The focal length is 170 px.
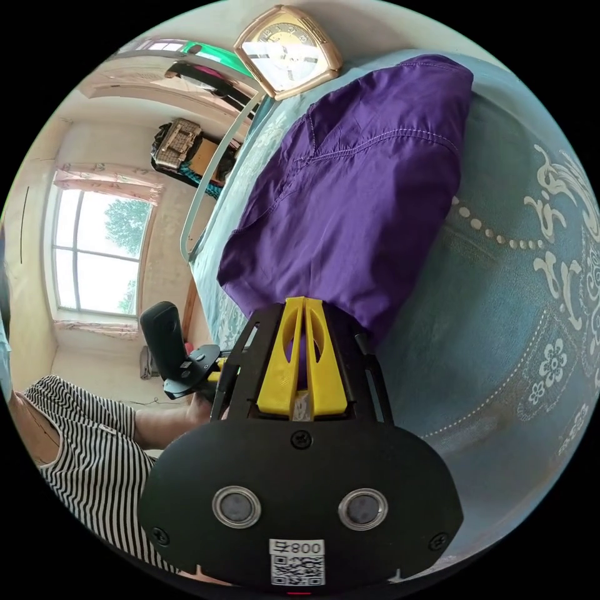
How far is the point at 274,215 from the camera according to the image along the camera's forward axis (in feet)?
0.89

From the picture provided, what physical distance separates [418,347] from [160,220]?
3.28 meters

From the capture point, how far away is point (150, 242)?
2.08 metres

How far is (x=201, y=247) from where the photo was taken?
0.68m

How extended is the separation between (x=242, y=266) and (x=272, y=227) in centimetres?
8.7

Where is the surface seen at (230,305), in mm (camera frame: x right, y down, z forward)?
(-169, -2, 403)

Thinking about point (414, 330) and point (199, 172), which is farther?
point (199, 172)

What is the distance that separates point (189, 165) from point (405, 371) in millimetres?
2482

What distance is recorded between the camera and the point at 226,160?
1.54m

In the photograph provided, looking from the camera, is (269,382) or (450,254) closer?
(269,382)

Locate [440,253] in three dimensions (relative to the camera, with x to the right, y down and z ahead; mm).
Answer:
(130, -49, 128)

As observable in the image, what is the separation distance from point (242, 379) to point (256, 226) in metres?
0.30

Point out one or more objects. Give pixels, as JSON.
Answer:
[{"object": "window", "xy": [94, 256]}]

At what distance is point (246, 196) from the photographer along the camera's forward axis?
0.44 meters

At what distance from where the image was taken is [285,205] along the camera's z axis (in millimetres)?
251

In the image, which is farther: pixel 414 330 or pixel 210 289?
pixel 210 289

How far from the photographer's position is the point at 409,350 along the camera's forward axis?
5.70 inches

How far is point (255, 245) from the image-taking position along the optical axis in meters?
0.29
